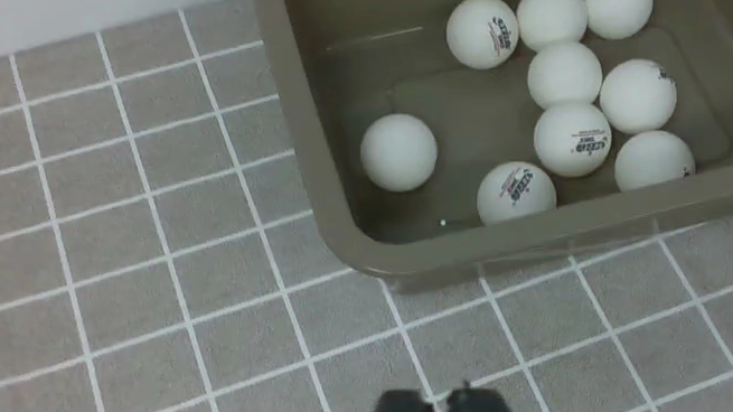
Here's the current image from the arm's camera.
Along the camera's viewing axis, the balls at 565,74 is 0.535 m out.
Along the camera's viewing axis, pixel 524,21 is 0.561 m out.
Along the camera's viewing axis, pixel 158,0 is 0.588 m out.
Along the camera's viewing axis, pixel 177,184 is 0.536 m out.
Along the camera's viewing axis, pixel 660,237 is 0.523 m out.
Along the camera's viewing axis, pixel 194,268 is 0.509 m out.
